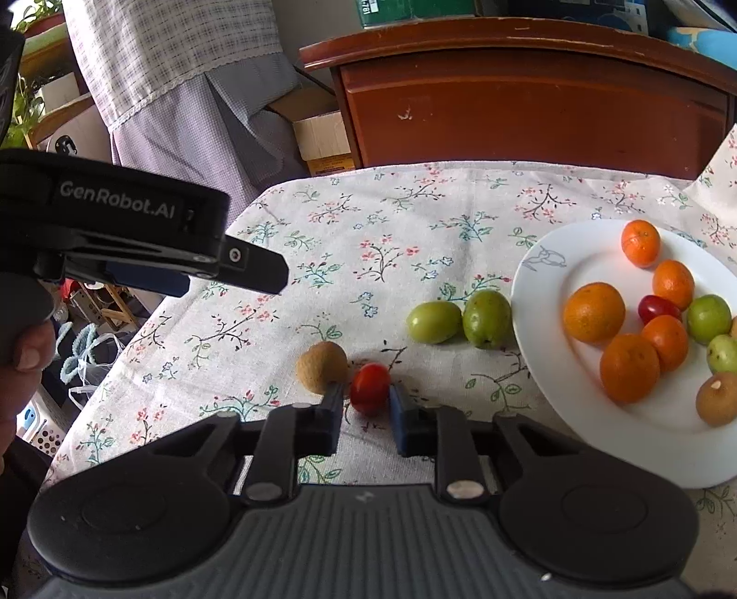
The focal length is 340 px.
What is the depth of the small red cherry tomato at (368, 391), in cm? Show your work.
Real size ≈ 2.5 cm
Edges: (365, 415), (373, 363)
Size in pixels = √((373 - 365)² + (415 - 363)²) = 53 px
Distance from the camera = focal length · real size / size in pixels = 340 · 2.5 / 53 = 16.0 cm
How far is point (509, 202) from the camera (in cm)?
27.5
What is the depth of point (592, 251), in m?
0.199
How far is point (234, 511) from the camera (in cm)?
5.0
